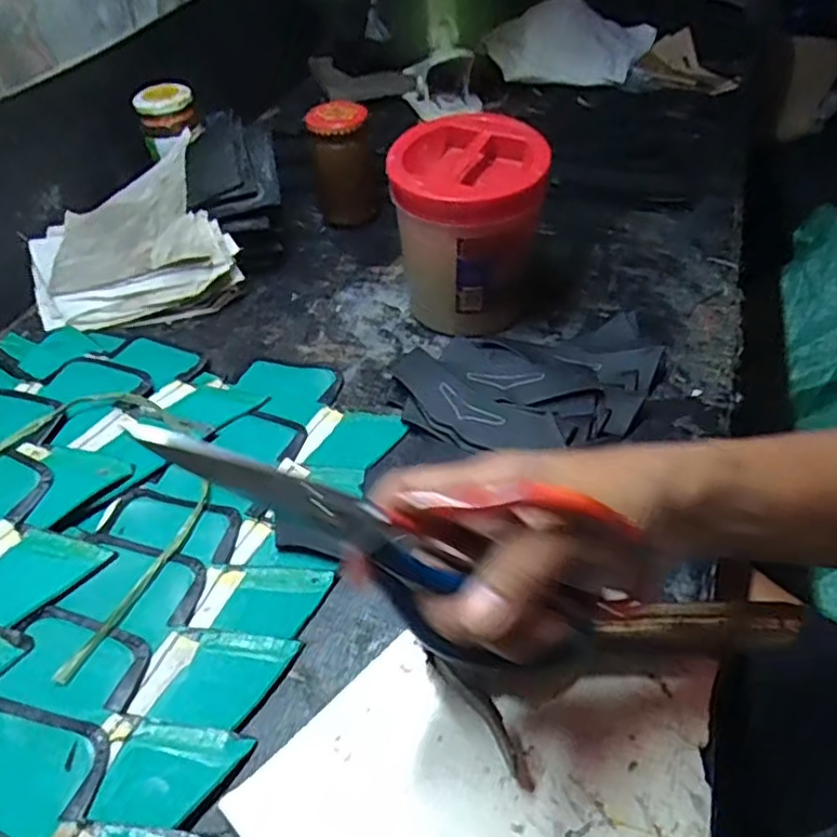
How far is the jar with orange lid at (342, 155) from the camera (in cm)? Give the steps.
Opposite edges: (333, 100), (355, 227)
True size ≈ 12.6 cm
Size in pixels = sqrt((355 - 333)^2 + (227 - 100)^2) = 129 px
Focal length ≈ 690 px
Depth = focal length * true size / size in pixels = 690 * 12.6 / 129 = 67.4 cm
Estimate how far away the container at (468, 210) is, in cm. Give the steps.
Opposite edges: (468, 113), (468, 335)
True size ≈ 17.9 cm
Size in pixels = 335 - 113 = 222 px
Depth = focal length * true size / size in pixels = 690 * 17.9 / 222 = 55.6 cm
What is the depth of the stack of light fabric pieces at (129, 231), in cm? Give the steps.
Opposite edges: (43, 328), (238, 247)
True size ≈ 20.0 cm
Size in pixels = sqrt((238 - 43)^2 + (328 - 247)^2) = 211 px
Depth = focal length * true size / size in pixels = 690 * 20.0 / 211 = 65.4 cm
